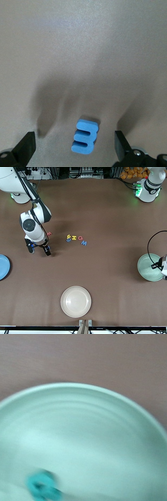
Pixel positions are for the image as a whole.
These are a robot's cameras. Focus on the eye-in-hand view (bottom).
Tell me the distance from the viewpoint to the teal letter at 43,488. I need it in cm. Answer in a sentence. The z-distance from the camera to the teal letter at 43,488 is 19.8 cm.
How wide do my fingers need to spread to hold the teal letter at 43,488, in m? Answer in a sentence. Side to side, the width of the teal letter at 43,488 is about 0.027 m.
